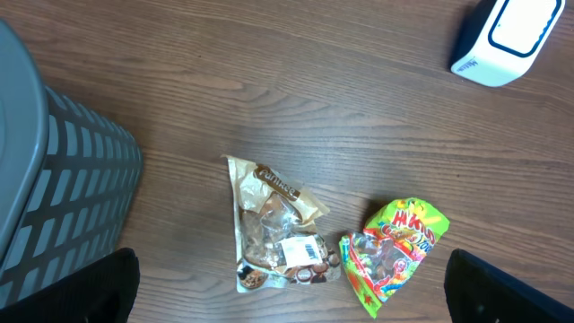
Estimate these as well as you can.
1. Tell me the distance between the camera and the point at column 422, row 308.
Approx. 44.8 cm.
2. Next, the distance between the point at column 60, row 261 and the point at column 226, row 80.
Approx. 29.1 cm.
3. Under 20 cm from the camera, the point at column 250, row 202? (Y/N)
N.
